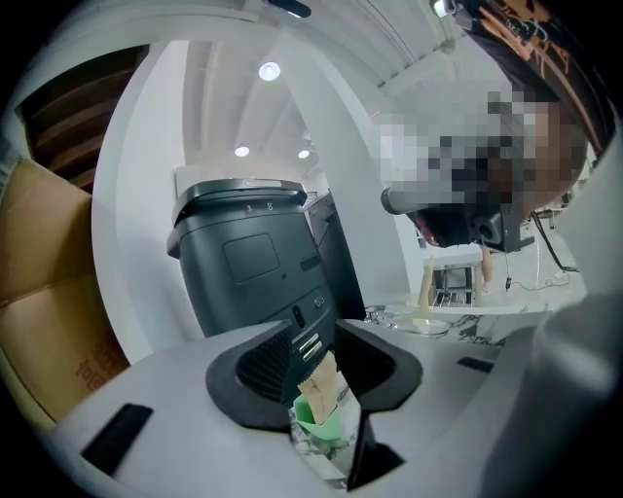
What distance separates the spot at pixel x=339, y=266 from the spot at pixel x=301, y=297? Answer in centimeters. about 43.9 cm
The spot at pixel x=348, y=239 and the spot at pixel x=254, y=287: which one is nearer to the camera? the spot at pixel x=254, y=287
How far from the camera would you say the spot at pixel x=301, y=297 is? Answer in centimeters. about 51.8 cm
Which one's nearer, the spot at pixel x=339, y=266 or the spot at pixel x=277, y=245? the spot at pixel x=277, y=245
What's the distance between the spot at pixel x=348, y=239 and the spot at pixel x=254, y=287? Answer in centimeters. about 43.8 cm
